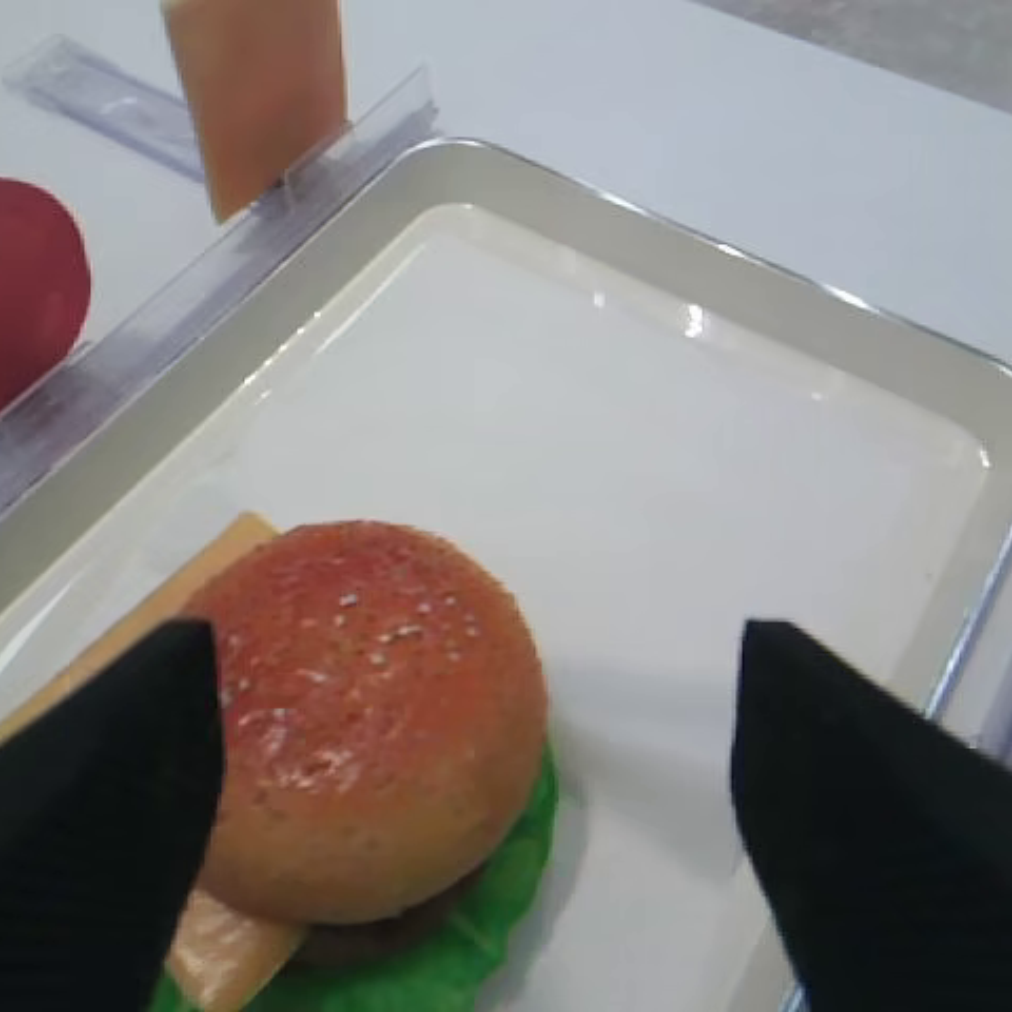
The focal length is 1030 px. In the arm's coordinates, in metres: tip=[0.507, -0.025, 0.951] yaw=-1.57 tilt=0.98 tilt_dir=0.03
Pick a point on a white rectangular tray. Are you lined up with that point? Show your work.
White rectangular tray: at (979, 412)
Where the gripper would land if lowered straight down: (499, 933)
Gap right in the image ≈ 0.161 m
Gap up in the image ≈ 0.164 m
Image right, in the arm's axes = (cos(yaw), sin(yaw)) = (cos(-1.57), sin(-1.57)) = (0.001, -1.000)
Image up, in the arm's axes = (-sin(yaw), cos(yaw)) = (1.000, 0.001)
Move = gap right · image right + gap up · image up = 0.161 · (0.001, -1.000) + 0.164 · (1.000, 0.001) = (0.164, -0.161) m
Target = tip + move = (0.507, -0.025) + (0.164, -0.161) = (0.671, -0.186) m
Distance to move = √(0.164² + (-0.161)²) = 0.230 m
Lined up (within 0.02 m)? 0.230 ≥ 0.02, so no
